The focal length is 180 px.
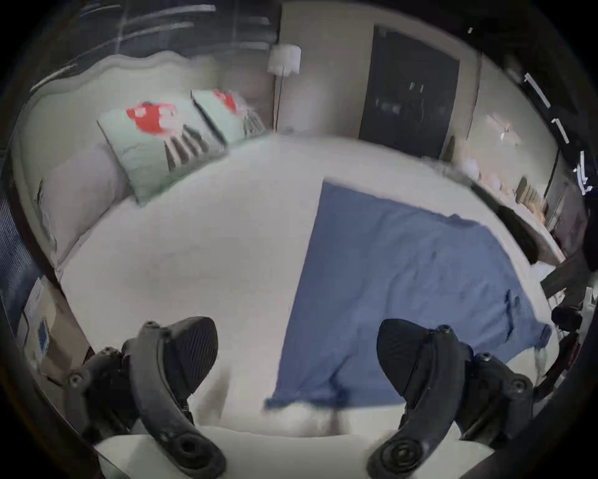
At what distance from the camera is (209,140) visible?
1.768 ft

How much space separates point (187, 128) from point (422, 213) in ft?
2.676

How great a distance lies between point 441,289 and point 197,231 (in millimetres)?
467

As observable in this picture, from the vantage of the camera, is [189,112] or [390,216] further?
[189,112]

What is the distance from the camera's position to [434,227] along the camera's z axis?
15.35 inches

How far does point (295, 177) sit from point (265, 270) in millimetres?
345

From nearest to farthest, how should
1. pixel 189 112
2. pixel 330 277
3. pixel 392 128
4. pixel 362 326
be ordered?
pixel 362 326 < pixel 330 277 < pixel 189 112 < pixel 392 128

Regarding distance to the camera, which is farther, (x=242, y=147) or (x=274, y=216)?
(x=242, y=147)

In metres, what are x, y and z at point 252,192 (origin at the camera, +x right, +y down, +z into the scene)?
(-0.116, -0.116, 0.422)

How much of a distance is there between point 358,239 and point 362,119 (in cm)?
273.5

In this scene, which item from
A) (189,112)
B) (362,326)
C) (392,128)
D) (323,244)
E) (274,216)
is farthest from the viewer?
(392,128)

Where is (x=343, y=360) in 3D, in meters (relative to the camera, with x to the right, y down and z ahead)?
(0.051, 0.141, 0.170)

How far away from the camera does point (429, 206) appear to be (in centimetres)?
48.4

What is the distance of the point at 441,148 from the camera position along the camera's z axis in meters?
2.074

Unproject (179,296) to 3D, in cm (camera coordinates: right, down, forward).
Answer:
(-16.8, 8.1, 20.3)

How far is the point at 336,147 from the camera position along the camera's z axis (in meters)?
0.916

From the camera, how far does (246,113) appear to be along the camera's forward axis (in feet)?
2.749

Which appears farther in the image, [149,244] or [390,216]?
[390,216]

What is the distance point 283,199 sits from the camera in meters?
0.406

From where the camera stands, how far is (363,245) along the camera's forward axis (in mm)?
314

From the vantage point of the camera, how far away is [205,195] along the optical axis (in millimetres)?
403

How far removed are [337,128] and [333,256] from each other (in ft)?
9.055

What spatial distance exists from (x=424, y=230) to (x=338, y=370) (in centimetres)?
38.6
